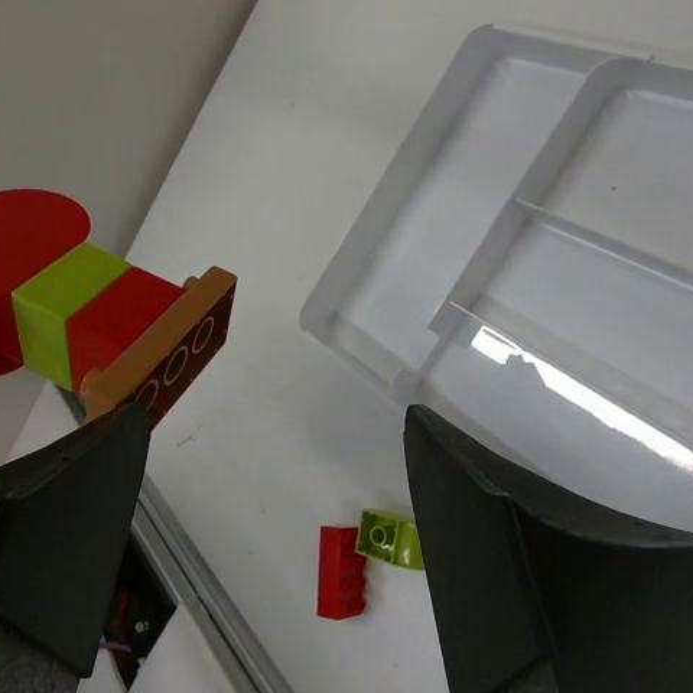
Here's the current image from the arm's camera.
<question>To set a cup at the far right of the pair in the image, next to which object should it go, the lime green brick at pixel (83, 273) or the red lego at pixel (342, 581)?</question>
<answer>the red lego</answer>
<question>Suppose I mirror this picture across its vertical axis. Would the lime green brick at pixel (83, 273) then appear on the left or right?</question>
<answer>right</answer>
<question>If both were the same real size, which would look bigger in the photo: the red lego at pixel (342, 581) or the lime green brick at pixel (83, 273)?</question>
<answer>the lime green brick</answer>
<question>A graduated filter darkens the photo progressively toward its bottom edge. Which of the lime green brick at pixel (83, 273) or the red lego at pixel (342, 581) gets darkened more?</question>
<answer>the red lego</answer>
